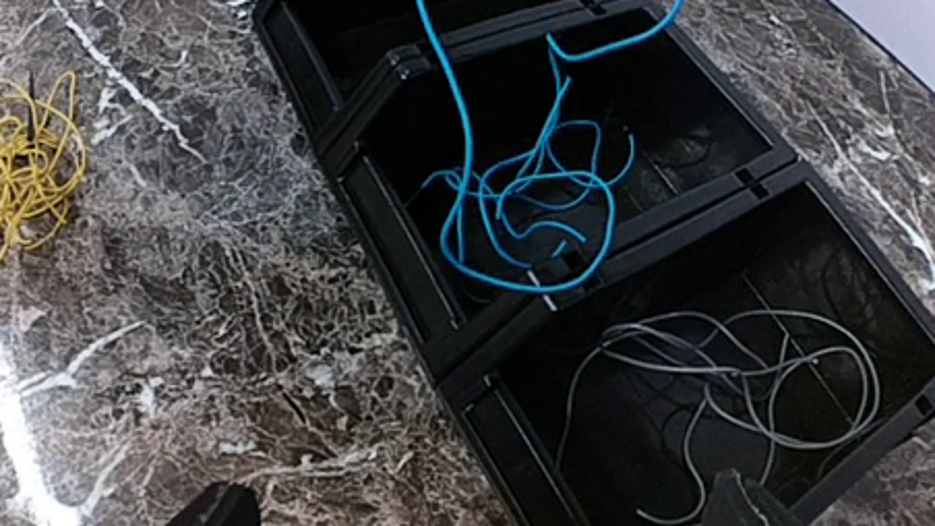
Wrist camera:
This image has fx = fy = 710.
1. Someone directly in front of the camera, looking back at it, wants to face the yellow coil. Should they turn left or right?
right
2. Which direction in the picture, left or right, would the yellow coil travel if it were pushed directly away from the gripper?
left
